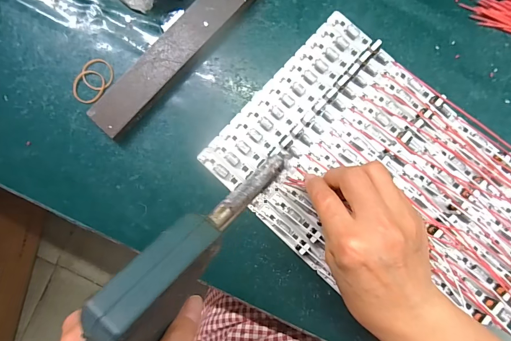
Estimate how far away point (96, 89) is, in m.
0.306
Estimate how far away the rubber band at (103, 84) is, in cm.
30.8
